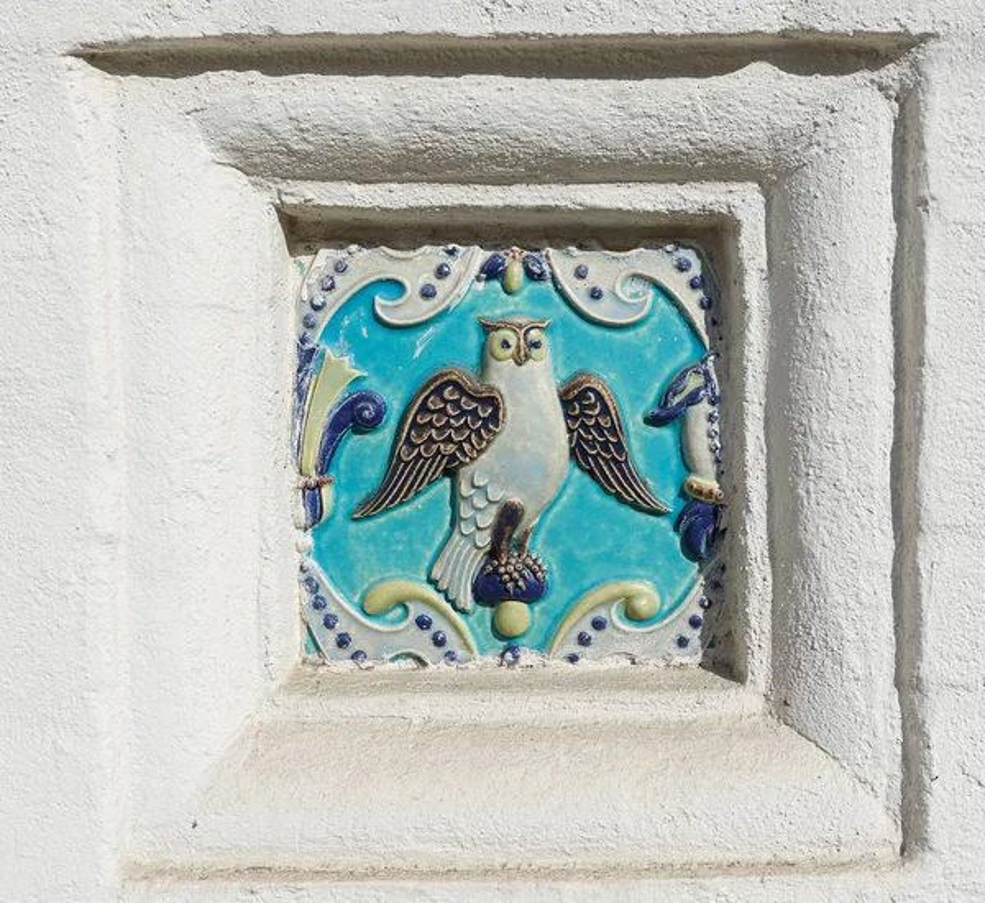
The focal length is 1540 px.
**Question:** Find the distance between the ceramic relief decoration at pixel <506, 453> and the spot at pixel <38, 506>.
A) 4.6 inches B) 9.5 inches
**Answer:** B

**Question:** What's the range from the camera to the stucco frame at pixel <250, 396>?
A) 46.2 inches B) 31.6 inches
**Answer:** B

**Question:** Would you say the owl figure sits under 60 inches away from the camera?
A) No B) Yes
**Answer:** B

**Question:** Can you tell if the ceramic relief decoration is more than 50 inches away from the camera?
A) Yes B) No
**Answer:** B

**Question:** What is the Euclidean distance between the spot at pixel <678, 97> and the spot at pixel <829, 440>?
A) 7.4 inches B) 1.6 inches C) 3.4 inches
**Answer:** A

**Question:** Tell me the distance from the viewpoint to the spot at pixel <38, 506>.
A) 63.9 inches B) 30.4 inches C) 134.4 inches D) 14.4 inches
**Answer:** B

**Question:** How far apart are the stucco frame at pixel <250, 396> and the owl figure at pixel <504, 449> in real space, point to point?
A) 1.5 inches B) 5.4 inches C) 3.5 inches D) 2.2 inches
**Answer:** B

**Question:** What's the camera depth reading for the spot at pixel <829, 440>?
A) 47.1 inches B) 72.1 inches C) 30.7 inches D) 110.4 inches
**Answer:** C

